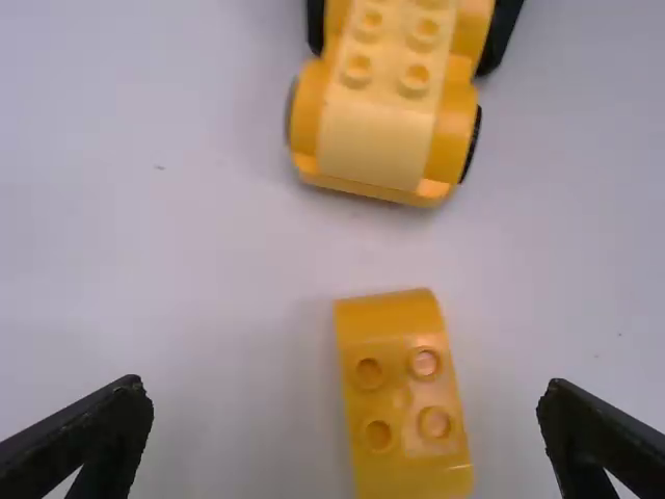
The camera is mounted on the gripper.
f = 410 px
what depth is pixel [643, 221] at 143mm
What's the z-distance of the loose yellow block at [402, 394] from the camera? 109mm
What's the z-distance of pixel [490, 180] from the camera? 148mm
What's the z-distance of pixel [166, 254] from the camera? 143mm
How far is pixel [115, 335] from me, looking through this camera? 136mm
i need the depth for pixel [233, 334] 135mm
